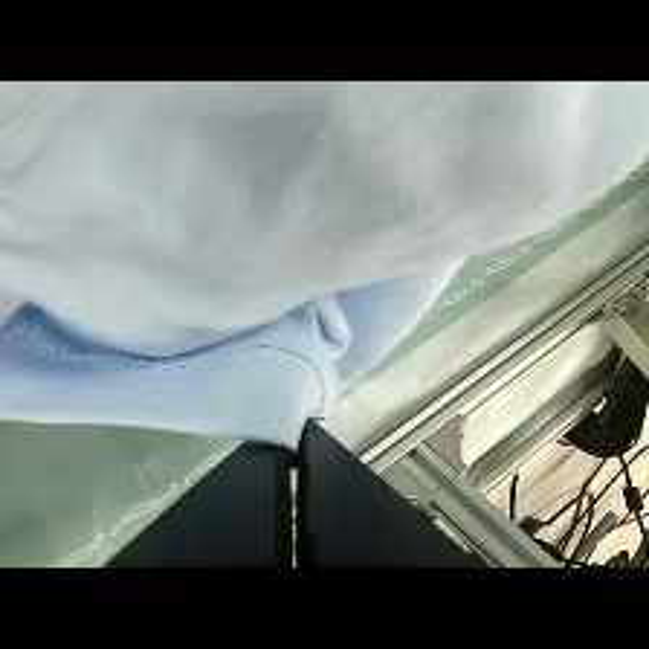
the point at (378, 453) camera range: 373 millimetres.
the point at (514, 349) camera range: 411 millimetres.
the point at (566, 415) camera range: 540 millimetres.
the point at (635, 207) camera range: 408 millimetres.
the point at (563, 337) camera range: 444 millimetres.
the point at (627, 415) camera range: 563 millimetres.
